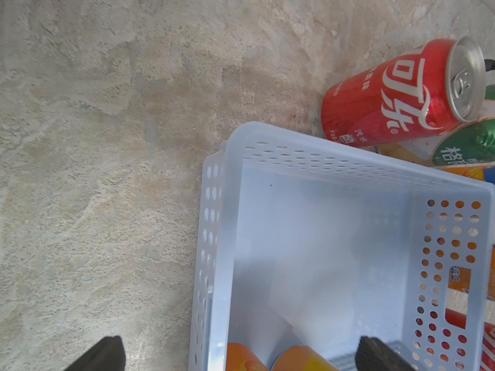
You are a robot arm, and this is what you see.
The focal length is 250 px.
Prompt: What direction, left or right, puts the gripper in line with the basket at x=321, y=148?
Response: right

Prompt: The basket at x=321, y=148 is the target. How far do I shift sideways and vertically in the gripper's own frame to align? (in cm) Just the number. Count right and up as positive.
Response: (5.0, 4.4)

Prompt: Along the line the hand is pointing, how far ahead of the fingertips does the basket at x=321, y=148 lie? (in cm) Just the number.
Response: 9.4

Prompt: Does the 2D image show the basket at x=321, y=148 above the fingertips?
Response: yes

